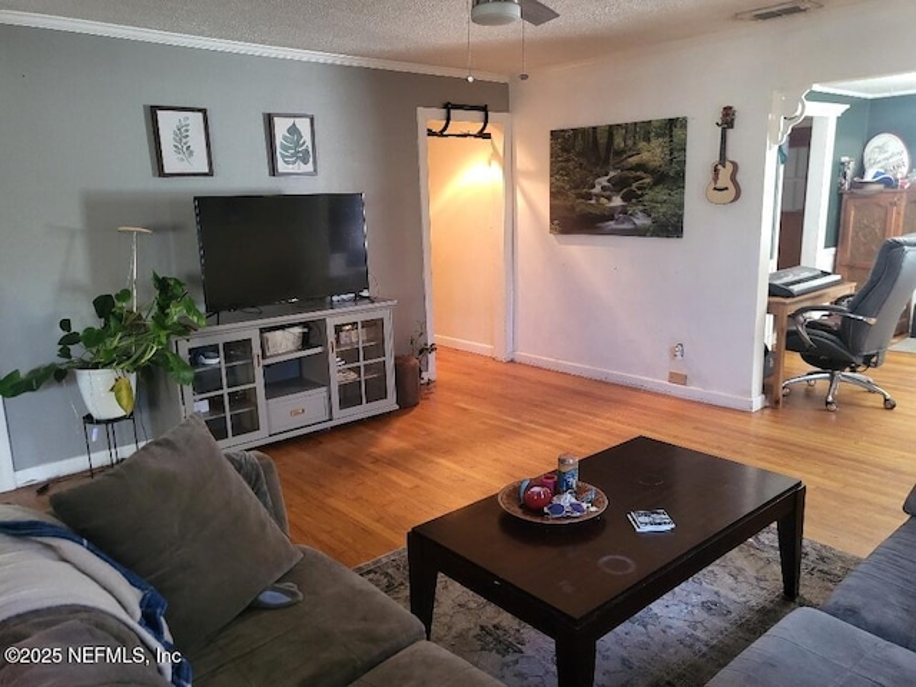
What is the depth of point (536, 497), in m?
2.10
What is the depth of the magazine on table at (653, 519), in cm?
204.9
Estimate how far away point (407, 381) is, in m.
4.70
